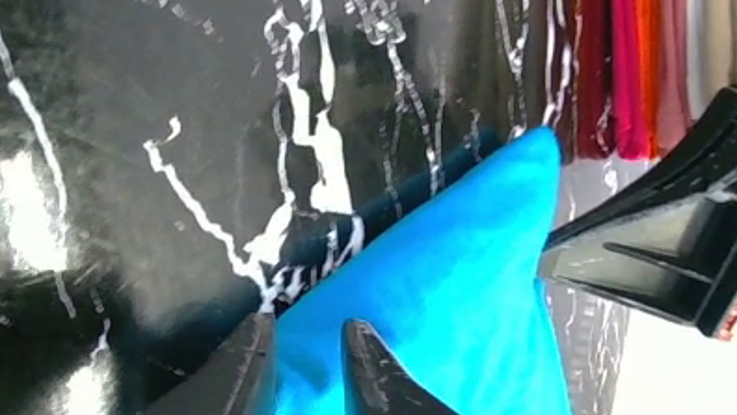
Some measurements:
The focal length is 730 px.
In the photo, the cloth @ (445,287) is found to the right of the gripper.
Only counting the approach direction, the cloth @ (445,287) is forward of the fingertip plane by 4 centimeters.
